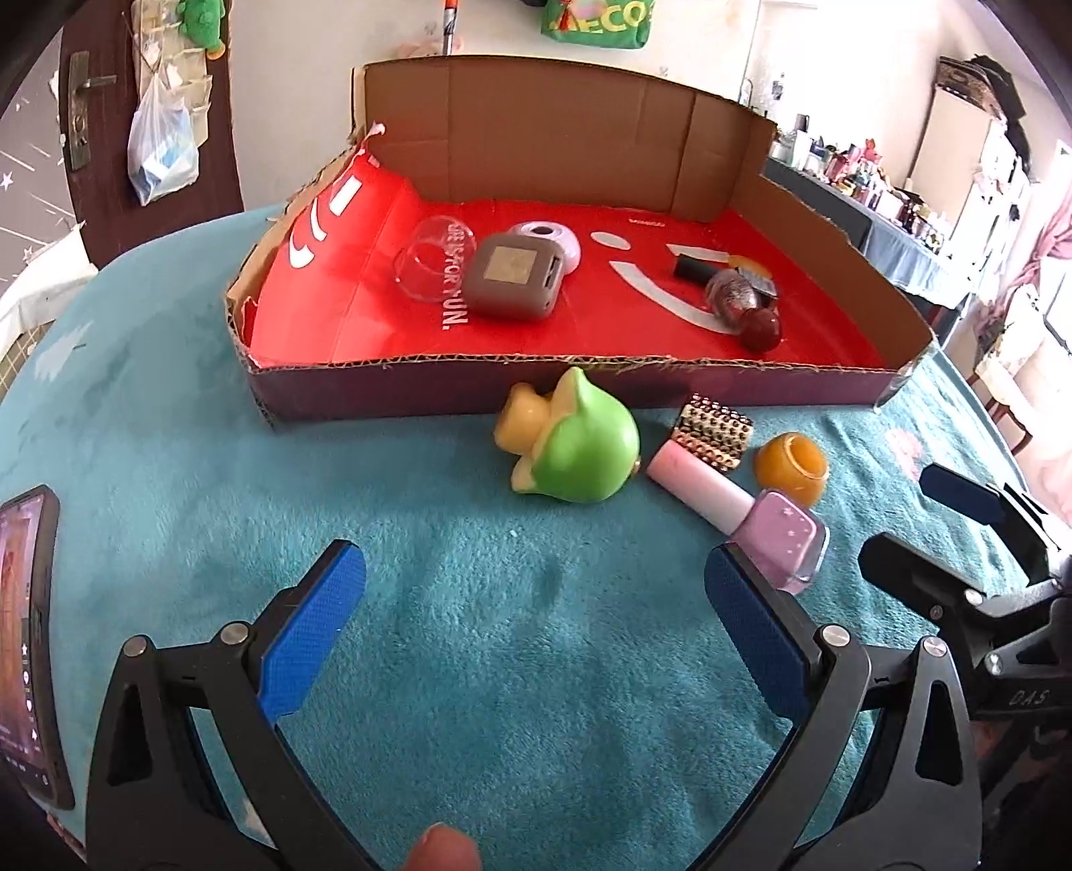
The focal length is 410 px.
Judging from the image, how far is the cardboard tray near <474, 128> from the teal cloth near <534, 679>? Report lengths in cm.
36.7 cm.
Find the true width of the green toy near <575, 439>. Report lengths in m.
0.040 m.
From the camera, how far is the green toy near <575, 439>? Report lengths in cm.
12.5 cm.
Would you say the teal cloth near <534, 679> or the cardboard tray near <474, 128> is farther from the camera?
The cardboard tray.
